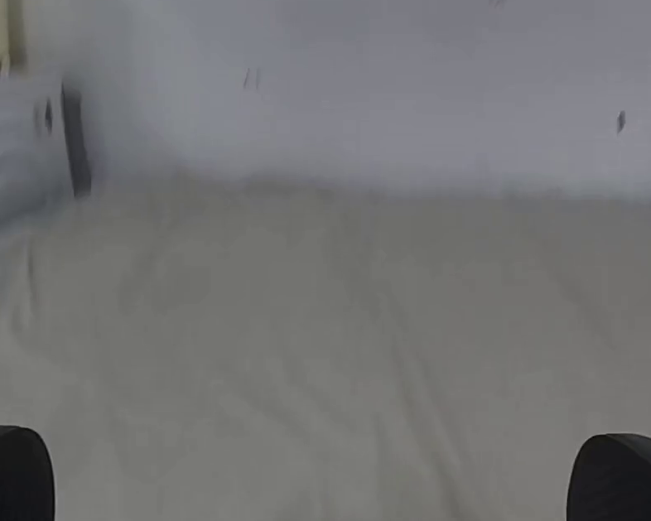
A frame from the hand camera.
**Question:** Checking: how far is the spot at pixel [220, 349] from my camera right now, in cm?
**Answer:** 53.2

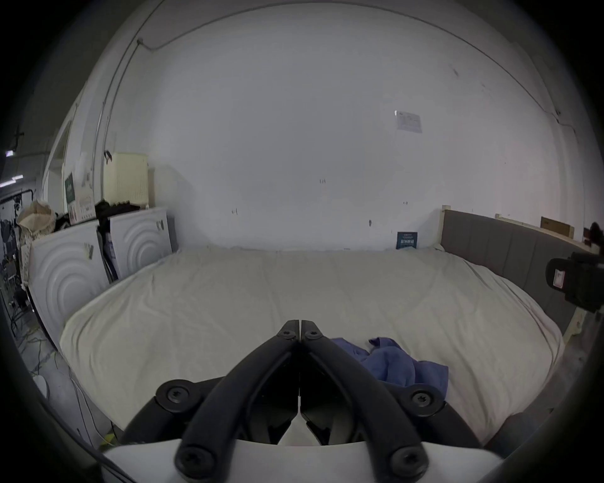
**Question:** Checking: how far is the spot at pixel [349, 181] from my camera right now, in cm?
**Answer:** 113.1

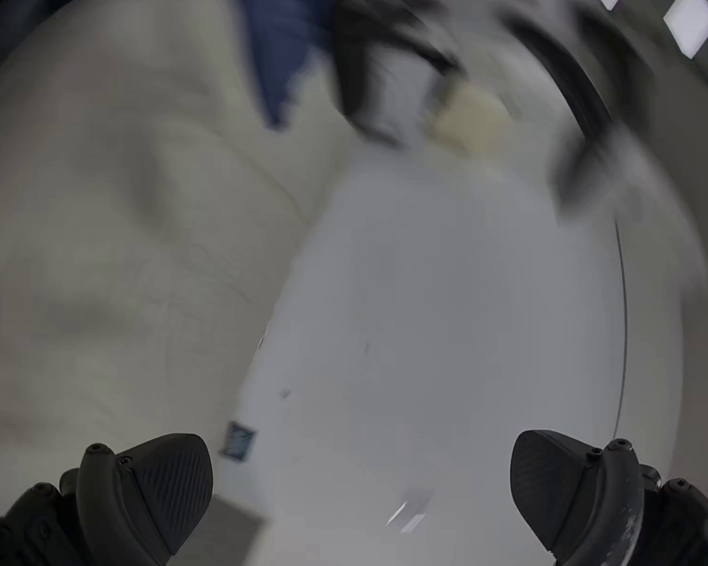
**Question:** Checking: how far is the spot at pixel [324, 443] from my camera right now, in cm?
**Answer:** 105.5

